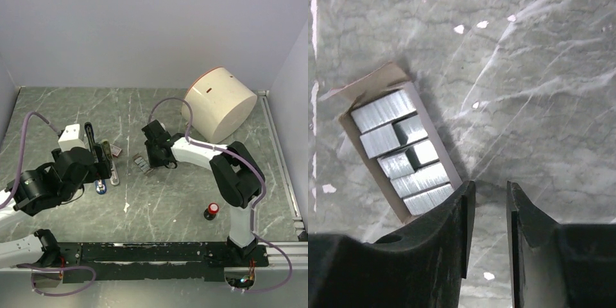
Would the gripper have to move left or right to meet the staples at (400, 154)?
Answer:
Left
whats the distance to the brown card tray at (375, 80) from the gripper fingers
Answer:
8.0 centimetres
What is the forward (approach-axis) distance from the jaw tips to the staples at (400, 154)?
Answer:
1.0 centimetres
